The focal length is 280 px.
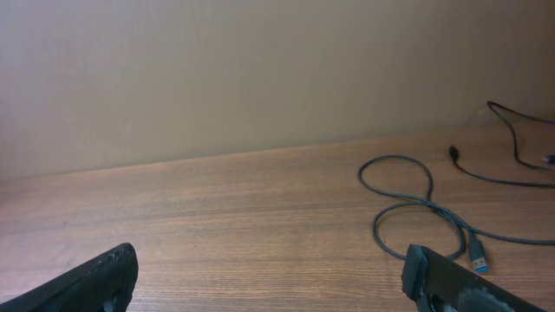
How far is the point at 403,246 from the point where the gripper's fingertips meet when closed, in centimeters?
28.4

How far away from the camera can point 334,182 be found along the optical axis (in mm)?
472

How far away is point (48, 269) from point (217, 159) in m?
0.347

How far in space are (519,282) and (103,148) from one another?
815 millimetres

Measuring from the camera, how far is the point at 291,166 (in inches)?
21.65

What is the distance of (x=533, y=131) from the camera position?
0.506 metres

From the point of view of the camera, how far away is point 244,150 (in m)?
0.669

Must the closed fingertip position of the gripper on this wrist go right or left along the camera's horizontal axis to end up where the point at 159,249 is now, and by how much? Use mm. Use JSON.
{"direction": "left", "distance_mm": 165}

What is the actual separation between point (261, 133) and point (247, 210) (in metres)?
0.240

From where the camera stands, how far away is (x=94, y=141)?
0.706 m

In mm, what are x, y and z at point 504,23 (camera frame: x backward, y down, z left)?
(-499, -236, -411)

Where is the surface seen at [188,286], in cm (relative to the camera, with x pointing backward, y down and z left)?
(-32.9, 15.5, 10.1)

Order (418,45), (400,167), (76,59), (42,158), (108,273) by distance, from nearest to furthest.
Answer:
(108,273) < (400,167) < (418,45) < (76,59) < (42,158)

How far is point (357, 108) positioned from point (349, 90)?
0.140 feet

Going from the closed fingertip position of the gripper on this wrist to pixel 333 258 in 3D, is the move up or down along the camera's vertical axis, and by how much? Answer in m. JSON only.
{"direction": "down", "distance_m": 0.086}

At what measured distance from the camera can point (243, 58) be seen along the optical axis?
58.0 cm

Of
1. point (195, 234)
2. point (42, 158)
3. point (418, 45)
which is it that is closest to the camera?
point (195, 234)

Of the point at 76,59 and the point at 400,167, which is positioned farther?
the point at 76,59

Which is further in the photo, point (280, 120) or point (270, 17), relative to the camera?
point (280, 120)

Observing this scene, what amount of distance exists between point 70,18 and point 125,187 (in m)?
0.371

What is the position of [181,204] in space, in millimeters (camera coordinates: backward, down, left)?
(-496, 88, 164)

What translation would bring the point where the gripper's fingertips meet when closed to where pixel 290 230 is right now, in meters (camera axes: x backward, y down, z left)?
(-0.292, 0.068, -0.021)

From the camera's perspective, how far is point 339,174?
49.2 centimetres

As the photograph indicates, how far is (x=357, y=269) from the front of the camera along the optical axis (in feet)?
1.015

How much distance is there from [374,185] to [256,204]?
7.52 inches

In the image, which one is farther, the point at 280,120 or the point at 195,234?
the point at 280,120

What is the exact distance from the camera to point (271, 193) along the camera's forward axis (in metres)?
0.476
